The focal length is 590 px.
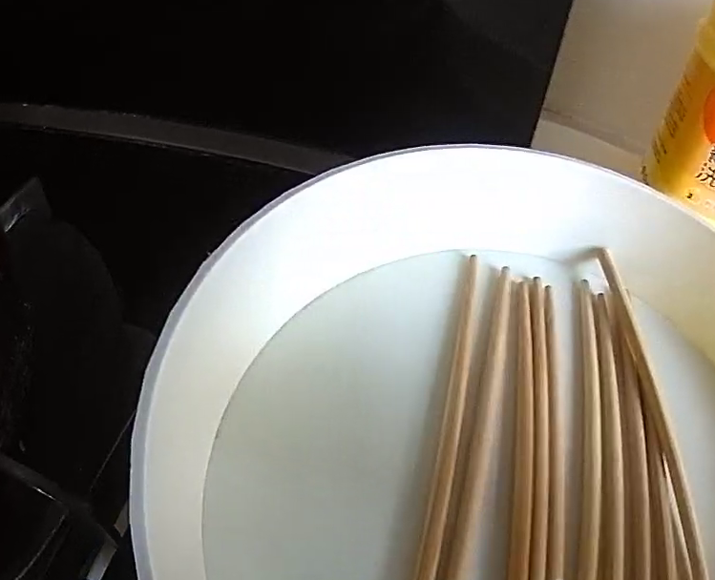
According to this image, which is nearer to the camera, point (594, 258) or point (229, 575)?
point (229, 575)

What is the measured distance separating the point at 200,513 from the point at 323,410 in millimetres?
62

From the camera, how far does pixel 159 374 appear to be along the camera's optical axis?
6.41 inches

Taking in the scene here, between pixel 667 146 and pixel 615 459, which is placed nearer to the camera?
pixel 615 459

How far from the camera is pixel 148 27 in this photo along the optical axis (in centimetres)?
32.6

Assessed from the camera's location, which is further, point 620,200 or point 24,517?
point 620,200

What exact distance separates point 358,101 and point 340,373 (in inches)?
6.61

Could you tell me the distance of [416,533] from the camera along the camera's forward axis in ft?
0.629

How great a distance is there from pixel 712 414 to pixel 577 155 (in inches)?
7.65

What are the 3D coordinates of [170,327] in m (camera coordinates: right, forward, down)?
(-0.057, 0.173, 0.010)

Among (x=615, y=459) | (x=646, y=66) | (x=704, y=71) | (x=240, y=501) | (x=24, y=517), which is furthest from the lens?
(x=646, y=66)

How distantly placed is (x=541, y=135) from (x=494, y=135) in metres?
0.081

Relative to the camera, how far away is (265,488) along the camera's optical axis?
7.83 inches

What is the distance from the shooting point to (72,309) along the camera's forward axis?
240mm

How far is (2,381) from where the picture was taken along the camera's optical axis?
161mm

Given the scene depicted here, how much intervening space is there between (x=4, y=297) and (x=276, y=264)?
0.103 metres

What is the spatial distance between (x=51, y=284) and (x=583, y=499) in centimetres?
24.5

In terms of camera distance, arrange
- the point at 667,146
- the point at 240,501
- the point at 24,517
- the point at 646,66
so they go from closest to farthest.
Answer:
the point at 24,517 < the point at 240,501 < the point at 667,146 < the point at 646,66

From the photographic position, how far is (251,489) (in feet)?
0.649

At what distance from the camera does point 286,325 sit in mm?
247

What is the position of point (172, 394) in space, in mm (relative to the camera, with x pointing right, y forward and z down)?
(-57, 171, 31)

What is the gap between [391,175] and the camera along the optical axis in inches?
9.66

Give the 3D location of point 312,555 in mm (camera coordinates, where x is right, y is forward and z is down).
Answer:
(-15, 184, 90)
